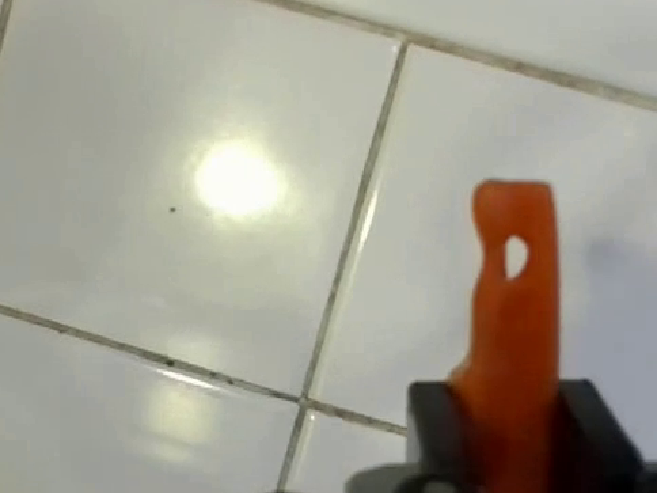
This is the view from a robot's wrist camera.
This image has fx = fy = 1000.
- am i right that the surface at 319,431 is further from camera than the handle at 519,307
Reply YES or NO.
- YES.
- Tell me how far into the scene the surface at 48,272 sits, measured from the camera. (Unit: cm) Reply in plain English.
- The distance between the lens and the surface at 48,272 is 28.8 centimetres.
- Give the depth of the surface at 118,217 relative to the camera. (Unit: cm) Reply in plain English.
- The camera sees the surface at 118,217 at a depth of 28.5 centimetres.
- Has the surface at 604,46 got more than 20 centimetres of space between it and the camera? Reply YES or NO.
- YES.
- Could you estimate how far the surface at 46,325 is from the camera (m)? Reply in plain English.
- The range from the camera to the surface at 46,325 is 0.288 metres.
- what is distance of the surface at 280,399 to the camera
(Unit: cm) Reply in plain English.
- Relative to the camera, the surface at 280,399 sits at a depth of 27.9 centimetres.
